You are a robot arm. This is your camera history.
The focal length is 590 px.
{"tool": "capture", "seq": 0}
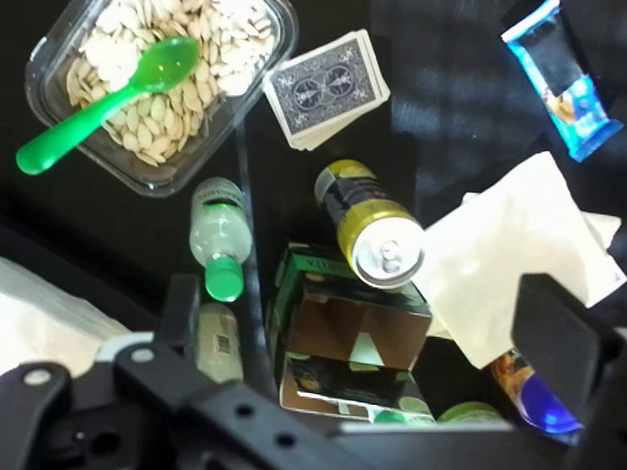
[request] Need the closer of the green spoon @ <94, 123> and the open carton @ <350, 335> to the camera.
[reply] green spoon
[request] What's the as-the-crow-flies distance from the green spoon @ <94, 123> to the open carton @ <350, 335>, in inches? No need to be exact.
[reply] 10
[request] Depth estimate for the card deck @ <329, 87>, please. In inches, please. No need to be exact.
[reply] 20
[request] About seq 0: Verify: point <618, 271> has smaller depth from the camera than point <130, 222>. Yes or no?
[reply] no
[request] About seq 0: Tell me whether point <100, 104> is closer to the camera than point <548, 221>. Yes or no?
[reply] yes
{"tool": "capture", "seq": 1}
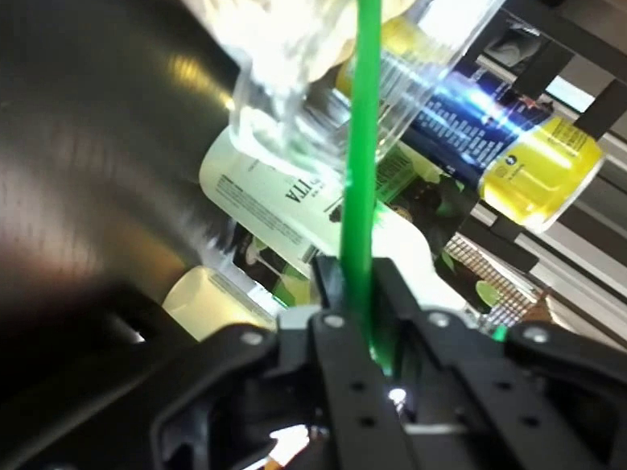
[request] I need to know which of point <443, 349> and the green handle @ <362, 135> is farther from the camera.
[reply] green handle @ <362, 135>
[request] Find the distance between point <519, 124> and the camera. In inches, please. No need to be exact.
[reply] 12
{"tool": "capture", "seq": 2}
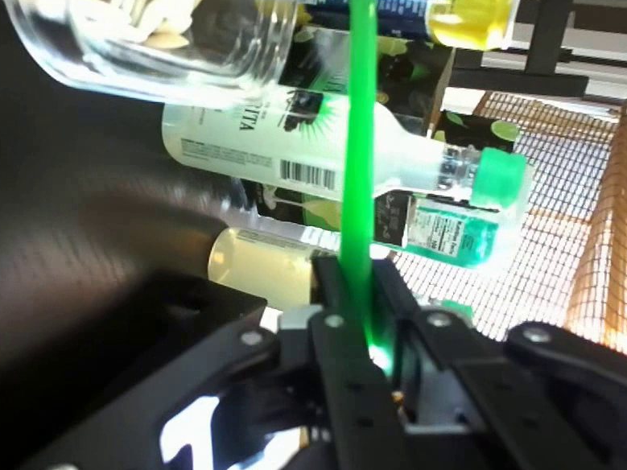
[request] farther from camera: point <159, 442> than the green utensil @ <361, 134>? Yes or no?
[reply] no
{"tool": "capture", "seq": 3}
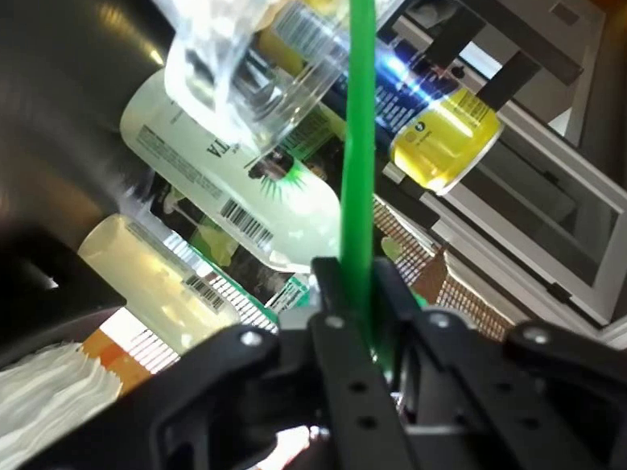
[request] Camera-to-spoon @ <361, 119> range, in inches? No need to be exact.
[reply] 6
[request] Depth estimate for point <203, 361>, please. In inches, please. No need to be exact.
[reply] 4
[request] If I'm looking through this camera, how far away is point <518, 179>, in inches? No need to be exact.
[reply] 110
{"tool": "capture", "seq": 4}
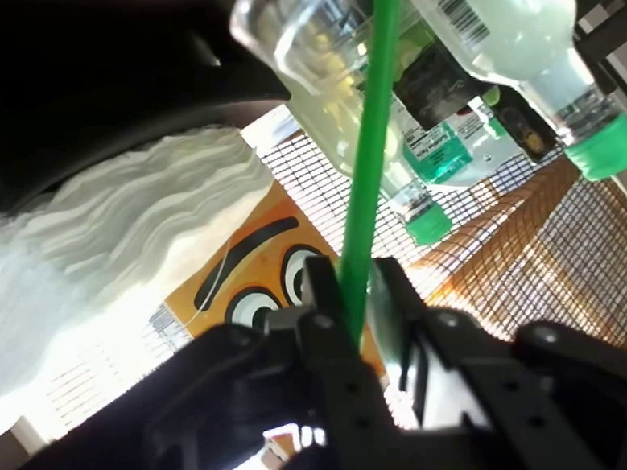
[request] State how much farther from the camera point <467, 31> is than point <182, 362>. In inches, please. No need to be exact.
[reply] 5
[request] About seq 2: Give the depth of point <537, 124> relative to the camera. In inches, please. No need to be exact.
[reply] 77
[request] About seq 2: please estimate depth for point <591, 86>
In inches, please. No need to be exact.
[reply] 79
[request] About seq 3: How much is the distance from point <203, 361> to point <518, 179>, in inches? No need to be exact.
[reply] 113
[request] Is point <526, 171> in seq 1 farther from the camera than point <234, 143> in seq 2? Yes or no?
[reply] yes
